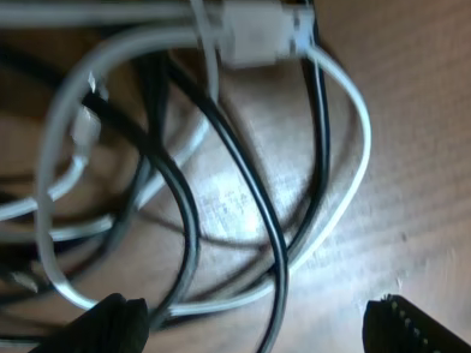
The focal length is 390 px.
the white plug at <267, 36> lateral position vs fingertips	right: 0.3 cm
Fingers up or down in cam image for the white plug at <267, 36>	up
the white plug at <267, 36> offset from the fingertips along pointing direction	3.7 cm
